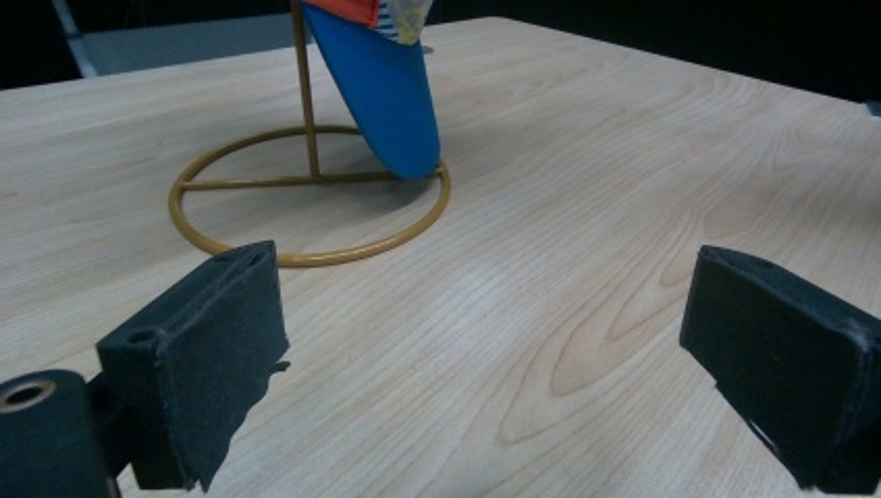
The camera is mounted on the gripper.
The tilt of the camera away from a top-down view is 53 deg.
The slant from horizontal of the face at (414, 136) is 71 deg.
